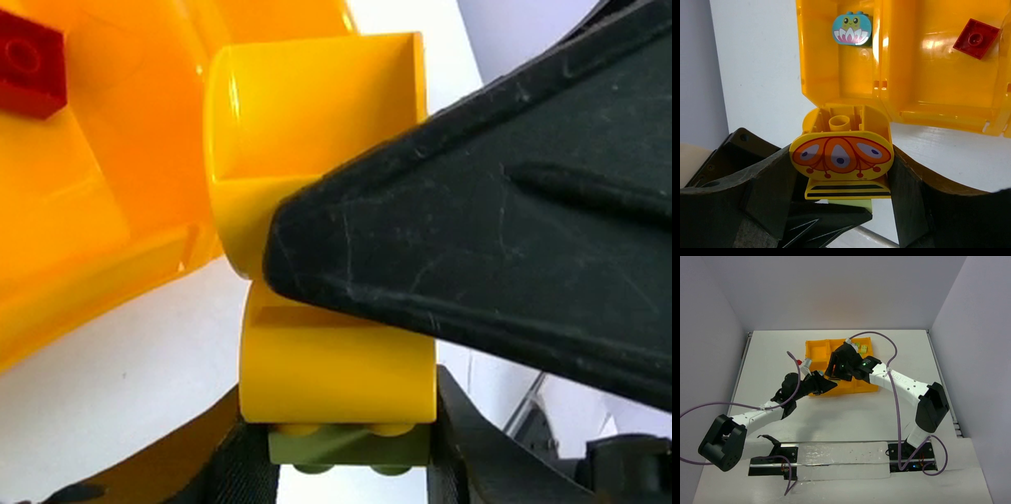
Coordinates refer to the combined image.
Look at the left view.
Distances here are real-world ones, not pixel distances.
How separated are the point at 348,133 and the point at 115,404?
215mm

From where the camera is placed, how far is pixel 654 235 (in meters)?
0.077

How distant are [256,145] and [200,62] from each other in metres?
0.162

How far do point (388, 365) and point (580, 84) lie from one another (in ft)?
0.165

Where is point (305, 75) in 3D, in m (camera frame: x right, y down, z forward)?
(-0.004, -0.026, 0.098)

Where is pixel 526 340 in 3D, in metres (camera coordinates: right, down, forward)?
(0.024, 0.011, 0.079)

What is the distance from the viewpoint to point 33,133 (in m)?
0.271

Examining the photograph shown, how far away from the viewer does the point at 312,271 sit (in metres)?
0.083

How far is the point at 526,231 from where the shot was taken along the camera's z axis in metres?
0.080

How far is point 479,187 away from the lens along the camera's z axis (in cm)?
8.0

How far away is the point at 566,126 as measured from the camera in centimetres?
7.8

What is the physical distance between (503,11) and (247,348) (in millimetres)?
668

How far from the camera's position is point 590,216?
0.078 meters

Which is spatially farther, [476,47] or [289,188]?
[476,47]

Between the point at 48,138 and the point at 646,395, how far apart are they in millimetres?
261

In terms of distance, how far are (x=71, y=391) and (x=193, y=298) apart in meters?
0.077

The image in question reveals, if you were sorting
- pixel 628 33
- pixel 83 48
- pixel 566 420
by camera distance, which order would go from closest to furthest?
pixel 628 33, pixel 83 48, pixel 566 420

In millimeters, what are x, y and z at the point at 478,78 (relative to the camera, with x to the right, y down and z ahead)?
(150, -182, 681)

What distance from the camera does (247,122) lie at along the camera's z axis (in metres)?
0.100

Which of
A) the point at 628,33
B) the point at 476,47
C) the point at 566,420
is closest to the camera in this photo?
the point at 628,33

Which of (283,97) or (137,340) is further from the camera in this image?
(137,340)

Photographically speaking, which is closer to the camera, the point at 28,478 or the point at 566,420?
the point at 28,478

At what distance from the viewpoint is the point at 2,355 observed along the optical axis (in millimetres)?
207
